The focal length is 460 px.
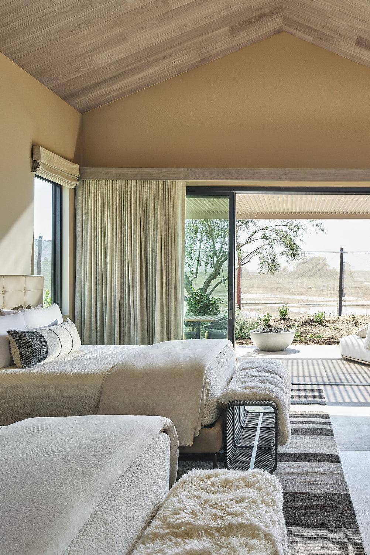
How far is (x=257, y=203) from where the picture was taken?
7836 millimetres

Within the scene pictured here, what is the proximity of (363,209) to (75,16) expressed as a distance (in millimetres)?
6496

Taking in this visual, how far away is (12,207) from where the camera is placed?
3.71m

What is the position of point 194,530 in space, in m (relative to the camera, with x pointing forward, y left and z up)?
(1.33, -0.03, -0.73)

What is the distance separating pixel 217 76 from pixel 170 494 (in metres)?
4.39

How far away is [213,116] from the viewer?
4.90 m

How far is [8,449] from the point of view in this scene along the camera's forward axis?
1.47 metres

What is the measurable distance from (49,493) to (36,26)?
3.31m

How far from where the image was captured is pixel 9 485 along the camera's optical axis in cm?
122

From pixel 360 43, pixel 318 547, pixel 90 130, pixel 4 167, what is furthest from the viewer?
pixel 90 130

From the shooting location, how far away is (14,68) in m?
3.71

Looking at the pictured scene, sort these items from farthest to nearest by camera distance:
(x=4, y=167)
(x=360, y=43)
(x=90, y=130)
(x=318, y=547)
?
(x=90, y=130)
(x=360, y=43)
(x=4, y=167)
(x=318, y=547)

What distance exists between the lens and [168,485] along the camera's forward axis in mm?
1882

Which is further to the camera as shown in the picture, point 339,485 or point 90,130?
point 90,130

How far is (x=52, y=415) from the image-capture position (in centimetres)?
264

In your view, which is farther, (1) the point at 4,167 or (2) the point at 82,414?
(1) the point at 4,167

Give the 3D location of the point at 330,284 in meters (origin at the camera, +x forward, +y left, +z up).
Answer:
(10.42, -3.28, -0.17)

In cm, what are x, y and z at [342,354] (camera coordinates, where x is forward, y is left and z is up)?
(694, -236, -116)

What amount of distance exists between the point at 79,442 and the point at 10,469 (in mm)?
259

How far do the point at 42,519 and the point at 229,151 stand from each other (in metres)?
4.34

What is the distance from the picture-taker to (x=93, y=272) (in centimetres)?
496

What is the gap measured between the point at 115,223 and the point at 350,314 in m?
6.97
